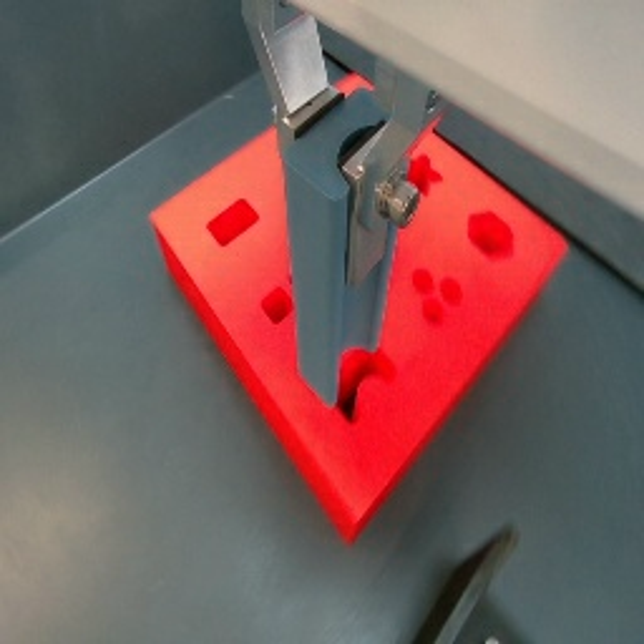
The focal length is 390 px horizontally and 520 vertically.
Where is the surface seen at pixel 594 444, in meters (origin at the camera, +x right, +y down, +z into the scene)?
(0.201, 0.066, 0.278)

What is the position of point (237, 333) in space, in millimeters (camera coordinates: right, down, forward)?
(-50, 6, 255)

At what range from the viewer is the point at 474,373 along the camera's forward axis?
0.832 feet

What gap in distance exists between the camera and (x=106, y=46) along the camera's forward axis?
35.0cm

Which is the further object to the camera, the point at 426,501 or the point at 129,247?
the point at 129,247

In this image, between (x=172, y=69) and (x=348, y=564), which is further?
(x=172, y=69)

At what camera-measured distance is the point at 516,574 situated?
0.792 ft

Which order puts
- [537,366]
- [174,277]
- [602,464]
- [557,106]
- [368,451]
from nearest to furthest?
[557,106] → [368,451] → [602,464] → [537,366] → [174,277]

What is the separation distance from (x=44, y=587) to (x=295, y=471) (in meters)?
0.160

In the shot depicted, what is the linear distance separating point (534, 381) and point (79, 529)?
13.00 inches

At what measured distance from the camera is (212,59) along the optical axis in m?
0.426

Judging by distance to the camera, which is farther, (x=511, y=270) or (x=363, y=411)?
(x=511, y=270)

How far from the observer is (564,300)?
33.3 cm

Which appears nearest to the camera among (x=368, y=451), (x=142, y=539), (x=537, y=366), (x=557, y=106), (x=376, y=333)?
(x=557, y=106)

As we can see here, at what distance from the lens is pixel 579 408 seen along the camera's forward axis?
29.0 cm

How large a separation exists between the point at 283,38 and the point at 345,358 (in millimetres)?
159

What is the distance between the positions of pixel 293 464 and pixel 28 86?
1.047 feet

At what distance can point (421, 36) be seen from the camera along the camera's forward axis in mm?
72

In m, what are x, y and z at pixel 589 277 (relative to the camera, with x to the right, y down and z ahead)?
(0.243, -0.029, 0.344)

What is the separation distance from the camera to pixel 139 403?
0.287 metres

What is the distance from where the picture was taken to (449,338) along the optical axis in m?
0.256

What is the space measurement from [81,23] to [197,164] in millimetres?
126
